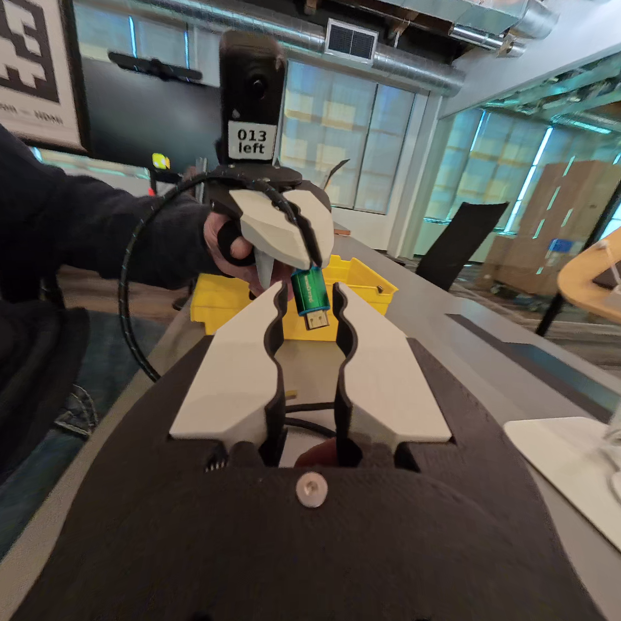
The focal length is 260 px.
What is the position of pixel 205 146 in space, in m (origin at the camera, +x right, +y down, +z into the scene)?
(-1.253, -1.950, 3.101)

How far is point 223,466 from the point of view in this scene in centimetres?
6.4

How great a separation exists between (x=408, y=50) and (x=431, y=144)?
1.362 meters

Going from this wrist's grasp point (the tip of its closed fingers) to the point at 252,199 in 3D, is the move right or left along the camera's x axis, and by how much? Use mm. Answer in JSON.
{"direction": "left", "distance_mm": 41}

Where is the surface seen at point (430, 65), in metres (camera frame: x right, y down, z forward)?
(1.736, -3.535, 3.764)

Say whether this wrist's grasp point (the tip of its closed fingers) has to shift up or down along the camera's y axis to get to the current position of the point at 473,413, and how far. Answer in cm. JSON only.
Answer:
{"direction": "down", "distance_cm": 4.2}

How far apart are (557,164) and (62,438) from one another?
452.5cm

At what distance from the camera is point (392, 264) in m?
1.147

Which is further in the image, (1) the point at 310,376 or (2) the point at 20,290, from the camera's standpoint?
(2) the point at 20,290

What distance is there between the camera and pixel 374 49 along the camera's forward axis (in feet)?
11.390

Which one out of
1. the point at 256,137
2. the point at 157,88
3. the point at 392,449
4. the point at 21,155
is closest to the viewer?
the point at 392,449

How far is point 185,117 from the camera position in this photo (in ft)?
9.734

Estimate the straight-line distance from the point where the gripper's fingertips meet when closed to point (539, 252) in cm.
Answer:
408.0

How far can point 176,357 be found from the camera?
0.331m

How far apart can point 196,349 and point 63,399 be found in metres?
0.266

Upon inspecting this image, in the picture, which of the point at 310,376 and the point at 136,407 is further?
the point at 310,376

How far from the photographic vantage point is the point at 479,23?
2690mm

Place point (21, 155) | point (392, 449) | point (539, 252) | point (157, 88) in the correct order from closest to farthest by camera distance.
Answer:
point (392, 449) → point (21, 155) → point (157, 88) → point (539, 252)

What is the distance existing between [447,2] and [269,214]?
393.5 cm

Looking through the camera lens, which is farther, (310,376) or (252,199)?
(310,376)

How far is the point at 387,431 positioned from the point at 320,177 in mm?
5374

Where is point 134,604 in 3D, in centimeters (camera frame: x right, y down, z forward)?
(-2.5, 4.2, 3.7)

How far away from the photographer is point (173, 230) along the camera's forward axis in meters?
0.312

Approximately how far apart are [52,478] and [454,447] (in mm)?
301

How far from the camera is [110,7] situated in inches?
130.31

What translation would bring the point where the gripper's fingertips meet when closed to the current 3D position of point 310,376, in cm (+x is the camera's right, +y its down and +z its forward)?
(0.0, 10.1, 18.4)

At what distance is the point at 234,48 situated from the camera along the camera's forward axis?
0.167 metres
